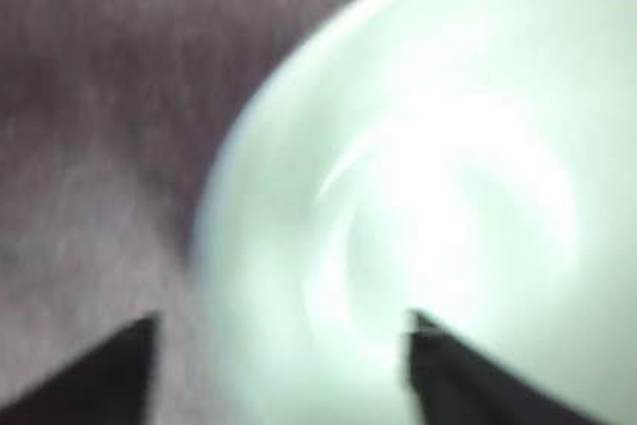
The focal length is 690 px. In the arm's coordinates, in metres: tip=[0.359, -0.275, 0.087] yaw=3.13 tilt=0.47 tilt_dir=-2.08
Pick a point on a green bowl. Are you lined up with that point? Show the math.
Green bowl: at (505, 147)
Where the gripper would land: (235, 304)
Error right in the picture ~ 0.086 m
Error up in the picture ~ 0.044 m
Picture right, in the arm's axes = (cos(yaw), sin(yaw)) = (cos(3.13), sin(3.13)) = (-1.000, 0.012)
Picture up, in the arm's axes = (-sin(yaw), cos(yaw)) = (-0.012, -1.000)
Move = error right * picture right + error up * picture up = 0.086 * (-1.000, 0.012) + 0.044 * (-0.012, -1.000) = (-0.087, -0.043) m
Goal = tip + move = (0.359, -0.275) + (-0.087, -0.043) = (0.272, -0.318) m
Distance to move = sqrt((-0.087)**2 + (-0.043)**2) = 0.097 m
Lined up (within 0.02 m)? 0.097 >= 0.02, so no
